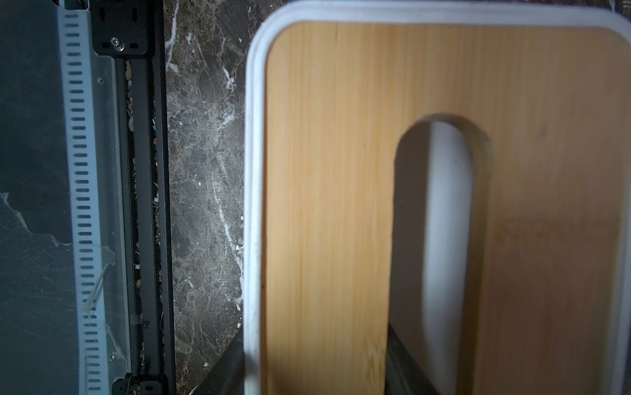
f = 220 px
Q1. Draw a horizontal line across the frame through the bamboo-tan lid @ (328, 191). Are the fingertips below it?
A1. yes

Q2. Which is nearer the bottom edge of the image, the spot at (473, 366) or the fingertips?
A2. the spot at (473, 366)

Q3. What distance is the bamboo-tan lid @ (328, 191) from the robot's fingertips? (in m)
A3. 0.059

